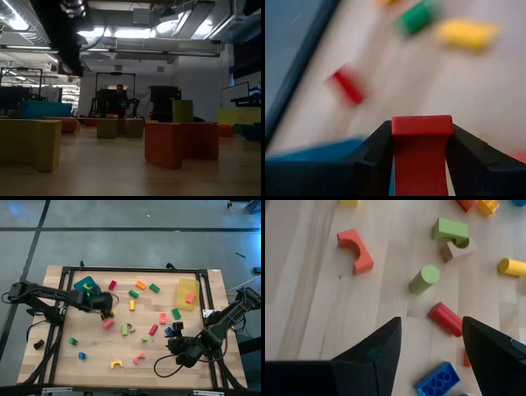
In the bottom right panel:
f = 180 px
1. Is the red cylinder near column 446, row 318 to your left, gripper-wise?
No.
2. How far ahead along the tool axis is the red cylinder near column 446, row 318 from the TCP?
Along where the gripper points, the separation between its tips and the red cylinder near column 446, row 318 is 15.7 cm.
